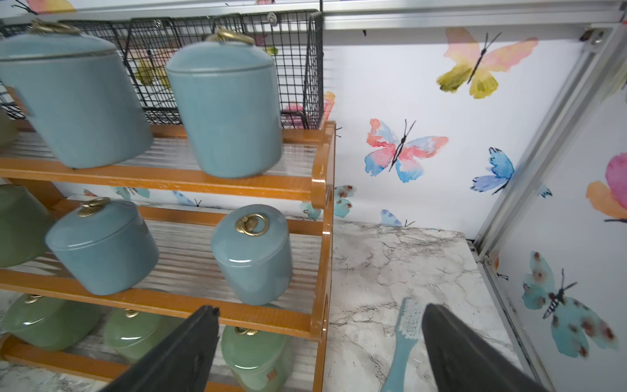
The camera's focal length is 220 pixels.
Question: gripper has to go left to reach the green canister located at <255, 351>?
Answer: Yep

Question: My fingers vs the blue brush: how far apart, left to right? Report lengths in mm. Count right as positive.
Answer: +152

Question: 200 millimetres forward along the gripper axis — would that still leave it short of the pale blue tea canister located at <251, 247>?
Answer: Nope

